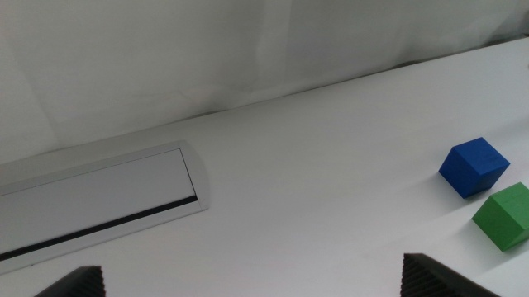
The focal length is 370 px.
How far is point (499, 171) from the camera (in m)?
0.431
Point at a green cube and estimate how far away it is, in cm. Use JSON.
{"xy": [500, 218], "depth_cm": 39.2}
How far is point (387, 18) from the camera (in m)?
0.574
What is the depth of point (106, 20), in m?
0.396
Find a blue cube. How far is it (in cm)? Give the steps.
Location: (474, 165)
Opposite edges: (451, 148), (492, 186)
Span in the image = √((492 − 451)² + (186 − 148)²) = 56 px
Physical span ≈ 6.8 cm
Depth = focal length × physical span ÷ span in the image = 370 × 6.8 ÷ 56 = 44.9 cm
